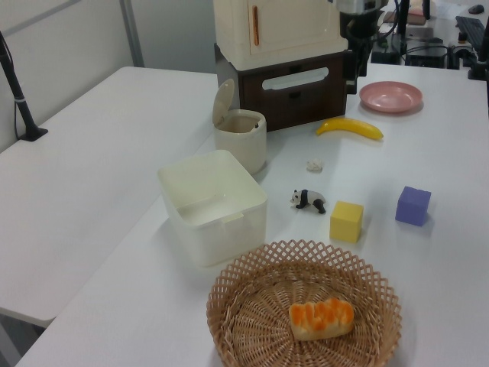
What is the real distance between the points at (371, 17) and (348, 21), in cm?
4.6
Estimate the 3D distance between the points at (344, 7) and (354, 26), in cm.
4.3
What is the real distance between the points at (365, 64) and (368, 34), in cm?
11.8
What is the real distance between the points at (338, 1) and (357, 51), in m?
0.106
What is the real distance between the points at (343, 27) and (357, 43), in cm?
4.4
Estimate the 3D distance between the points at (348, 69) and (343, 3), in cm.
13.5
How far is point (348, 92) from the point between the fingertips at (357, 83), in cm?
5.0
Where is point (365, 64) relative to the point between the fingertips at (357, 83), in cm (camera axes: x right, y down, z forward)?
2.2, -4.6, 1.1
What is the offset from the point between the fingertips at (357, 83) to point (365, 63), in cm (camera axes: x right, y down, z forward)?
2.1, -4.7, 1.0
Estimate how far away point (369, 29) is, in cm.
94.1
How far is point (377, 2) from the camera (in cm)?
91.5
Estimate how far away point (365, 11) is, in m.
0.911
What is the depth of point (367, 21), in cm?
93.0
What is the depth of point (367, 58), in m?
1.048
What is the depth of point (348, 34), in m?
0.953
